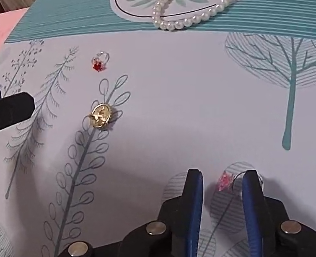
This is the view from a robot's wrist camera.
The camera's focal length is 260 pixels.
The camera sees the gold pendant near (x=101, y=116) at a depth of nineteen centimetres.
The camera is separated from point (x=236, y=82) by sixteen centimetres.
The estimated depth of point (x=256, y=164) from the camera is thirteen centimetres.
Measured from the camera, point (x=195, y=108) is sixteen centimetres away.
Of the two, point (x=220, y=171) and point (x=278, y=248), the one nearest the camera is point (x=278, y=248).
Between point (x=297, y=169) and point (x=190, y=241), the object deeper in the scene is point (x=297, y=169).
